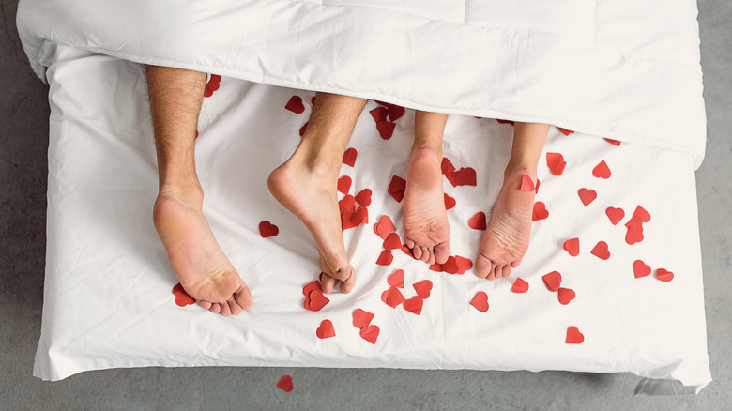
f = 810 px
Looking through the camera, the mattress at pixel (278,267) is about 1.66 m away.
The spot at pixel (398,286) lies at roughly 1.66 m from the camera.
Of the spot at pixel (35,198) and the spot at pixel (108,15), the one with the larger depth is the spot at pixel (35,198).
